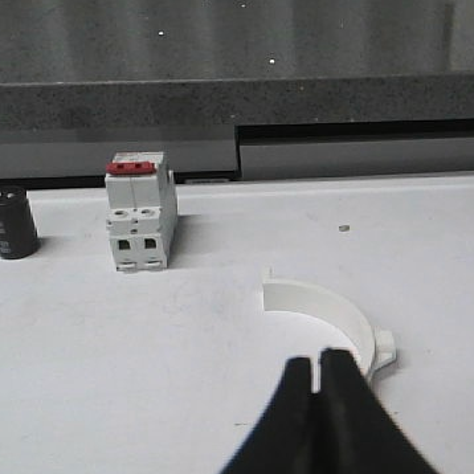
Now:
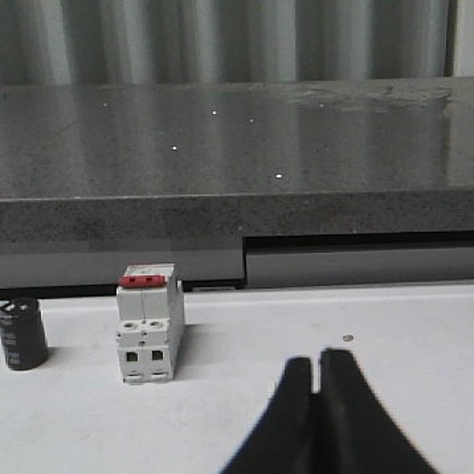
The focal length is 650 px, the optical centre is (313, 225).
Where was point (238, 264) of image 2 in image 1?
[232, 155]
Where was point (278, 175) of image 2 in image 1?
[271, 60]
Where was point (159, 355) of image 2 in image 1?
[152, 243]
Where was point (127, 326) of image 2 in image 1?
[118, 214]
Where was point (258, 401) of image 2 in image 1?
[254, 290]
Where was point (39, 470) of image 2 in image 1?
[34, 353]
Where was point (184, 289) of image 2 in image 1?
[176, 180]
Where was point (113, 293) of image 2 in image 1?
[102, 183]
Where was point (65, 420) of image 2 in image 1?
[59, 306]
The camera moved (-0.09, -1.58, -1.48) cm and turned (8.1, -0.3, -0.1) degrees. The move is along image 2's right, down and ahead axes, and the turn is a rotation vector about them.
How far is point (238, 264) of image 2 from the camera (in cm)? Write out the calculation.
In image 1: (232, 155)
Lens distortion: small
With the camera's turn undone = (232, 155) rotated by (-8.1, 0.3, 0.1) degrees = (236, 247)
Parallax in y = 247 - 264 = -17 px
Pixels from centre = 247 - 225 = 22 px
Depth = (focal length × move down - pixels from centre × move ahead) / parallax = (650 × (-1.58) - 22 × (-1.48)) / (-17) = (-1027 - (-32.56)) / (-17) = -994.44 / (-17) = 58.5 cm
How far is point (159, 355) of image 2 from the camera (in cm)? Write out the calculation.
In image 1: (152, 243)
Lens distortion: small
With the camera's turn undone = (152, 243) rotated by (-8.1, 0.3, 0.1) degrees = (153, 336)
Parallax in y = 336 - 355 = -19 px
Pixels from centre = 336 - 225 = 111 px
Depth = (focal length × move down - pixels from centre × move ahead) / parallax = (650 × (-1.58) - 111 × (-1.48)) / (-19) = (-1027 - (-164.28)) / (-19) = -862.72 / (-19) = 45.4 cm
